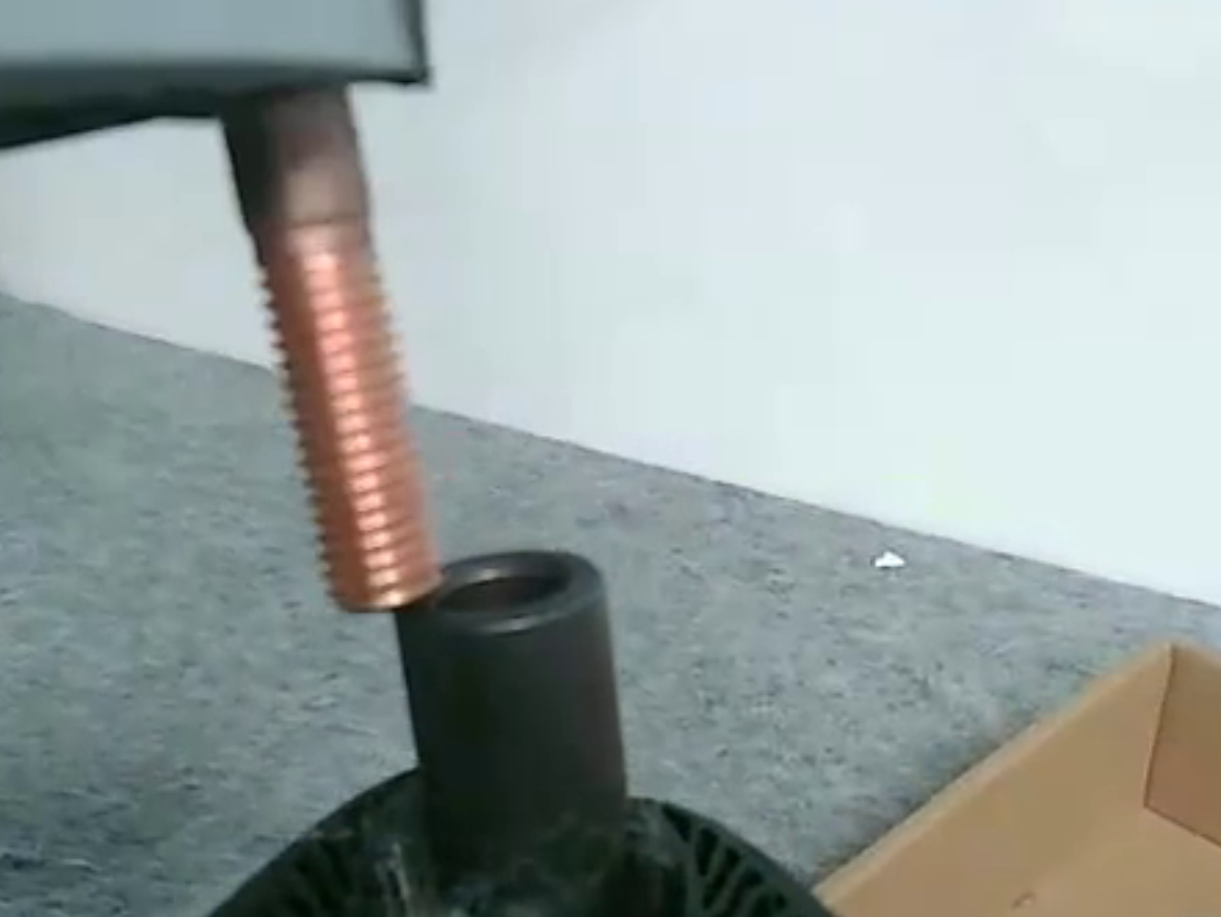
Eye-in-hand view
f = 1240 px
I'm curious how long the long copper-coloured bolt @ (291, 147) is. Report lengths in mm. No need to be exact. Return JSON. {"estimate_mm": 42}
